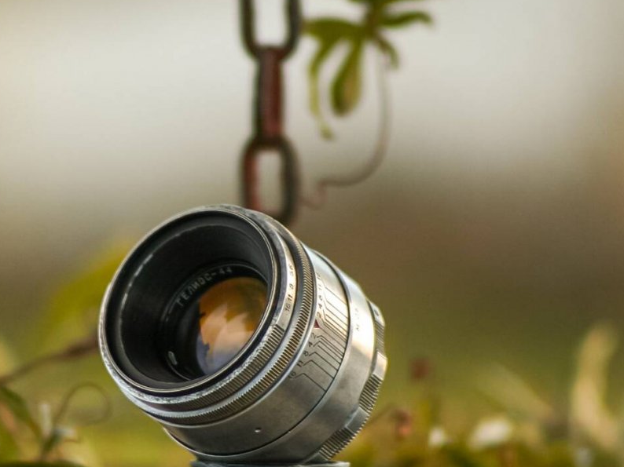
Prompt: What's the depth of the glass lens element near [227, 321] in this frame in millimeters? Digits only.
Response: 539

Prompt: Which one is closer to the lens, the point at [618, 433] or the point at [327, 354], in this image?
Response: point at [327, 354]

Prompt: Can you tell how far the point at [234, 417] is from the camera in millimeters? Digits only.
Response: 506

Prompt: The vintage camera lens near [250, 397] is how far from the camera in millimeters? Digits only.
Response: 502

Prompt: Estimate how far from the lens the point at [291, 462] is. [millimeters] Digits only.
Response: 524

